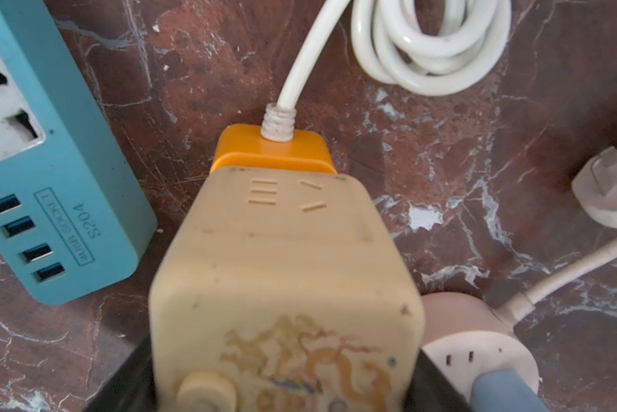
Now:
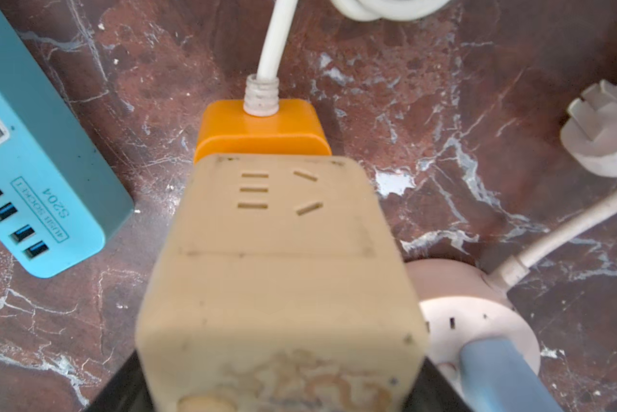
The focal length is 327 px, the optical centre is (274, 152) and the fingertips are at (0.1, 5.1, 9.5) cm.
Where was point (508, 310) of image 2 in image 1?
[516, 341]
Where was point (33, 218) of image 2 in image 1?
[54, 235]
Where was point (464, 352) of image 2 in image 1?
[477, 383]
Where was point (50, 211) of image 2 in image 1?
[77, 229]
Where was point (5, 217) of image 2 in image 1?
[16, 232]
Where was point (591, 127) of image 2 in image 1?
[605, 183]
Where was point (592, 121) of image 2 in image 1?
[606, 178]
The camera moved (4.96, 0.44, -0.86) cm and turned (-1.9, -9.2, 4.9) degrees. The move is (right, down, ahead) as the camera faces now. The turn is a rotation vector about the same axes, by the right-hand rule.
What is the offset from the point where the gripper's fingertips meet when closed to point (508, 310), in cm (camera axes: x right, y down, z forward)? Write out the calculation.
Same point in image 1: (516, 341)
Lens distortion: small
With the camera's turn undone = (516, 341) rotated by (1.9, 9.2, -4.9) degrees = (621, 328)
Disparity in x = 621 - 508 = 113 px
Pixels from centre = 621 - 274 = 347 px
Depth = (focal length * move right - pixels from centre * move ahead) / disparity = (327 * 4.96 - 347 * (-0.86)) / 113 = (1621.92 - (-298.42)) / 113 = 1920.34 / 113 = 17.0 cm
Right of the camera ≈ 12.3 cm
Down from the camera ≈ 7.7 cm
From the fingertips = (right, down, depth) - fingertips = (12.3, 7.7, 17.0) - (0.1, 5.1, 9.5) = (12.2, 2.6, 7.5) cm
If I closed now, would that point be between the fingertips? no
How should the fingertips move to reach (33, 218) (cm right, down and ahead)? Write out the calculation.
Same point in image 1: (54, 235)
Lens distortion: small
With the camera's turn undone = (54, 235) rotated by (1.9, 9.2, -4.9) degrees = (131, 232)
Disparity in x = 131 - 33 = 98 px
Pixels from centre = 131 - 274 = -143 px
Depth = (focal length * move right - pixels from centre * move ahead) / disparity = (327 * 4.96 - (-143) * (-0.86)) / 98 = (1621.92 - 122.98) / 98 = 1498.94 / 98 = 15.3 cm
Right of the camera ≈ -11.3 cm
Down from the camera ≈ 2.9 cm
From the fingertips = (right, down, depth) - fingertips = (-11.3, 2.9, 15.3) - (0.1, 5.1, 9.5) = (-11.4, -2.2, 5.8) cm
If I closed now, would that point be between the fingertips? no
